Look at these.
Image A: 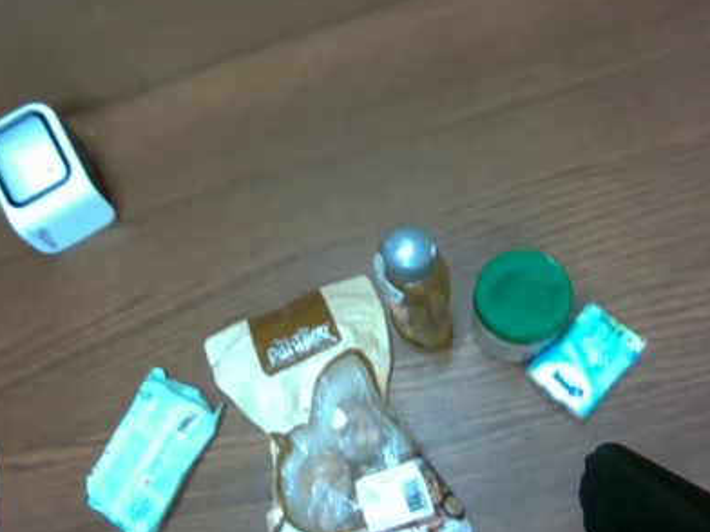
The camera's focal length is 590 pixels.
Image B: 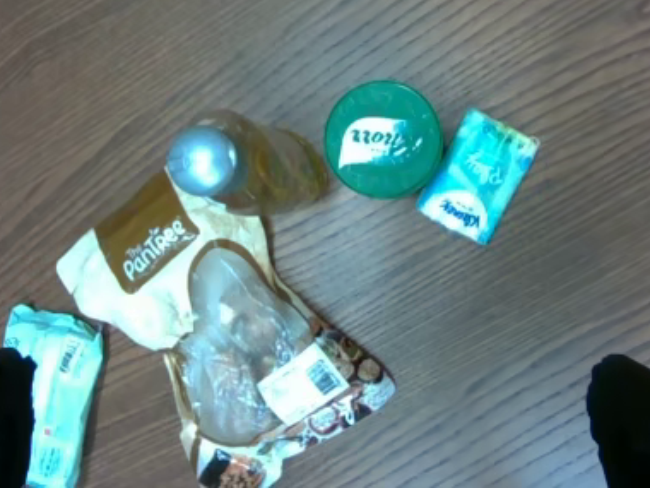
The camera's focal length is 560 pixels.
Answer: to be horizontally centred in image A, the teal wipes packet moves right.
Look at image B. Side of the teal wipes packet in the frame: right.
